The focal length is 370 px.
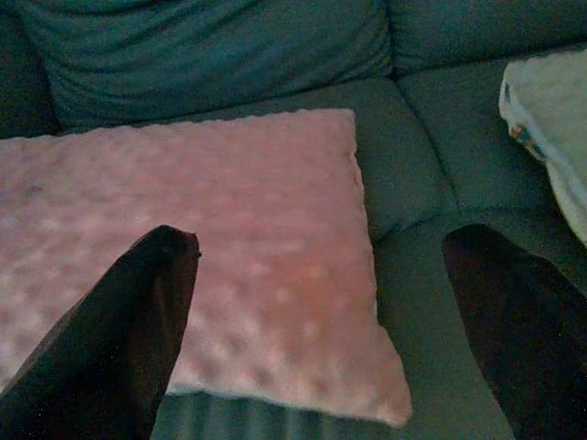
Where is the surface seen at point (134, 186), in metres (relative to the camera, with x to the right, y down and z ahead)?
(-0.105, -0.020, 0.244)

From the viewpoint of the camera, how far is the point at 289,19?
16.72 inches

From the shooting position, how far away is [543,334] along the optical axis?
6.3 cm

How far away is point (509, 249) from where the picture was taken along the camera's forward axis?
0.267 ft

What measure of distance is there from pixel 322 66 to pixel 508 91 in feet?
0.73

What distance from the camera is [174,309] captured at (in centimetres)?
8.1

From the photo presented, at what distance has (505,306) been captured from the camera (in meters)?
0.07

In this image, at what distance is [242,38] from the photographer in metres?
0.43

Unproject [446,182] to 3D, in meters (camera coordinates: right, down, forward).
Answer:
(0.120, -0.026, 0.290)

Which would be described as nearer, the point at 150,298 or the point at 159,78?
the point at 150,298

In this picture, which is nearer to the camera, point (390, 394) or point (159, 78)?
point (390, 394)

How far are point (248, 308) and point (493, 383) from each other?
108 mm

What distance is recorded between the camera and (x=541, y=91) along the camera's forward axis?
270 millimetres

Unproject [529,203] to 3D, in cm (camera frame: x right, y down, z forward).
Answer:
(16.7, -0.9, 26.1)

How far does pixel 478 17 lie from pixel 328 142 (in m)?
0.29

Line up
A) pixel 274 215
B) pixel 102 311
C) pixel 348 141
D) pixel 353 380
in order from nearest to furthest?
pixel 102 311
pixel 353 380
pixel 274 215
pixel 348 141

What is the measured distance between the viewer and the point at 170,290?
0.08 metres

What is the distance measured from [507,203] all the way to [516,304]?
22.4cm

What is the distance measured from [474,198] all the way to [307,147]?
0.13 metres

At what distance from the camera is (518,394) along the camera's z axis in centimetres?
7.1

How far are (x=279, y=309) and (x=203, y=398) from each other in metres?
0.07

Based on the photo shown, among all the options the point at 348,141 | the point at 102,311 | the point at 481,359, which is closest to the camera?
the point at 102,311

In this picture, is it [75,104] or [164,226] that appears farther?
[75,104]
